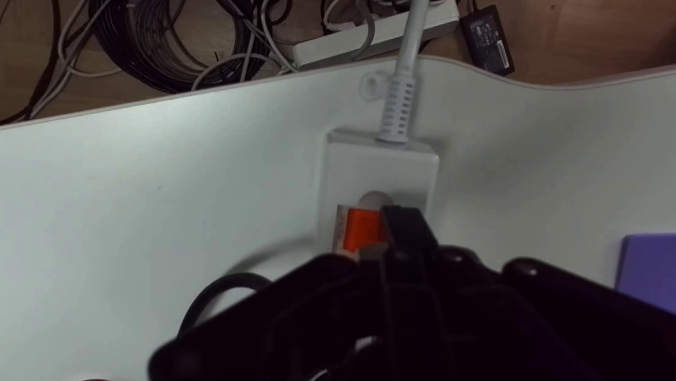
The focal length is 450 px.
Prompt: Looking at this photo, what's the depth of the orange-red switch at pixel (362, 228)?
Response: 201 mm.

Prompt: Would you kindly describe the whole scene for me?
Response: A dark gripper is reaching over a white tabletop towards a white power strip with an orange-red switch. A purple object lies to the right, and a black curved item is at the lower left. Beyond the table's edge, coiled cables and a black power adapter rest on a wooden floor.

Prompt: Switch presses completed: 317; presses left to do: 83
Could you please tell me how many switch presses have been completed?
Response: 317 switch presses have been completed.

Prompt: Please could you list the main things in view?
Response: Gripper, white table, power strip, orange-red switch, cables, black adapter, purple object

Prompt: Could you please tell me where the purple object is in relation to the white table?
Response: On the table, at its right side

